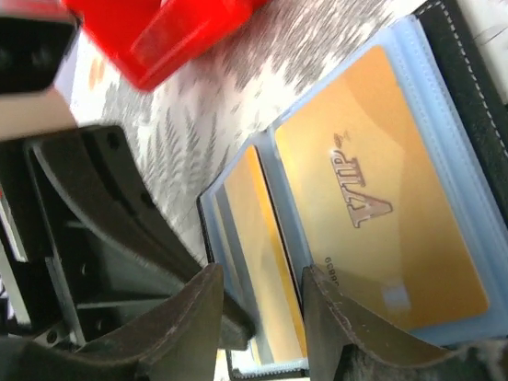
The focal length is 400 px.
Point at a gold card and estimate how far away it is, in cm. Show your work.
Pixel: (377, 218)
Endpoints: (323, 90), (420, 327)
Apparent span = √((420 - 323)² + (327 - 90)²) = 256 px
Actual span ≈ 8.7 cm
Depth = focal length × actual span / apparent span = 400 × 8.7 / 256 = 13.6 cm
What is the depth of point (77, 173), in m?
0.166
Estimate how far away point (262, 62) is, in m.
0.200
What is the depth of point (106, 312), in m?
0.190
